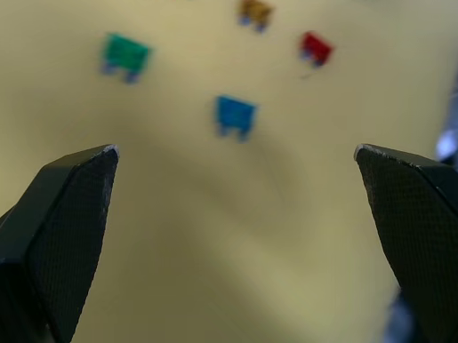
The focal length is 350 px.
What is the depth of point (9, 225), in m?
0.061
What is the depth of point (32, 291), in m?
0.058
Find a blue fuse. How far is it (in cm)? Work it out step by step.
Location: (235, 113)
Edges: (215, 114), (253, 123)
Span in pixels = √((253 - 215)² + (123 - 114)²) = 39 px
Actual span ≈ 1.9 cm
Distance = focal length × actual span / span in pixels = 350 × 1.9 / 39 = 17.1 cm
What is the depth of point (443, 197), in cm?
6.6
